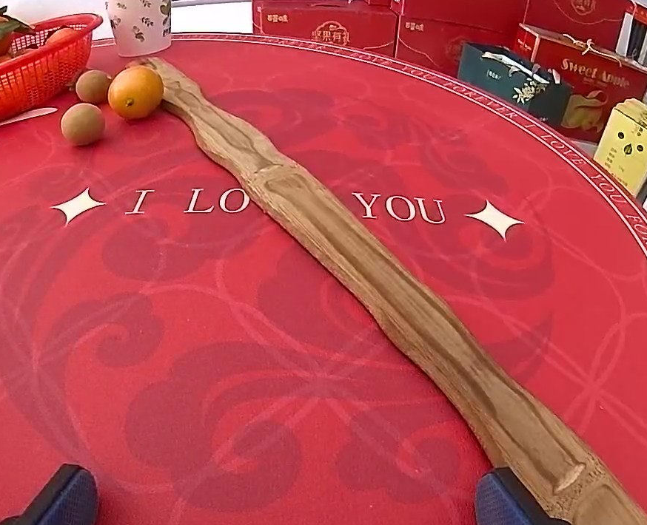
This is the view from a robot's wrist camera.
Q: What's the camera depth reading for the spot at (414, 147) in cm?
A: 24.5 cm
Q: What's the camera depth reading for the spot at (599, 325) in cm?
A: 15.8 cm
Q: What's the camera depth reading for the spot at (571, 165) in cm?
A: 26.0 cm
